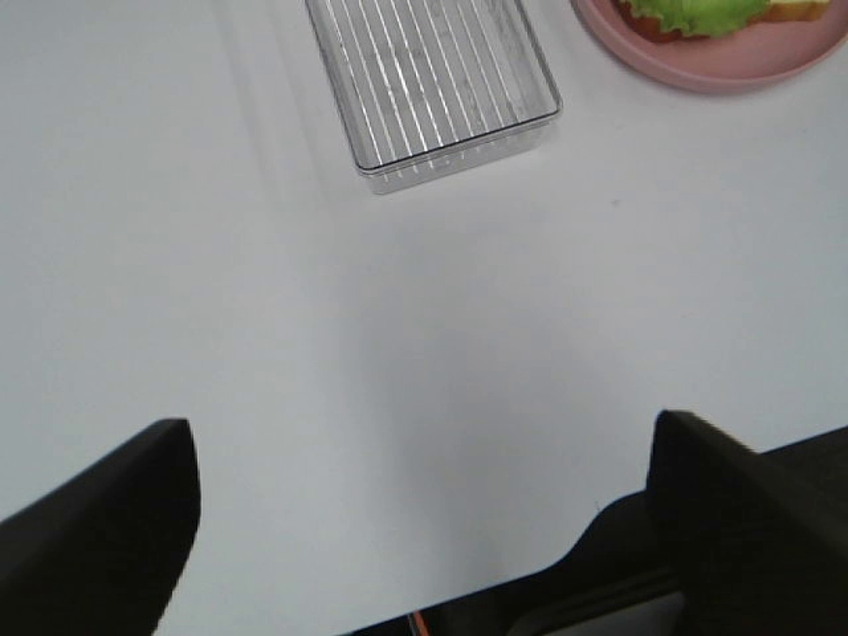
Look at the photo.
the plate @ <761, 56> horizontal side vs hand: Right.
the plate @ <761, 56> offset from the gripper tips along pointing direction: 37.2 cm.
